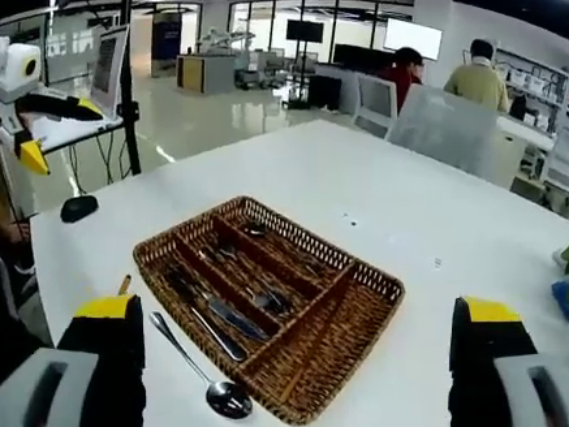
What distance separates the spoon at (203,371) from the basket at (337,324)?
A: 4 inches B: 15 inches C: 27 inches D: 8 inches
Answer:
D
Find the depth of the basket at (337,324).
A: 8 inches B: 15 inches C: 28 inches D: 54 inches
Answer:
B
Please give distance of pixel (277,67) from pixel (288,137).
A: 31 inches B: 208 inches C: 58 inches D: 110 inches
Answer:
B
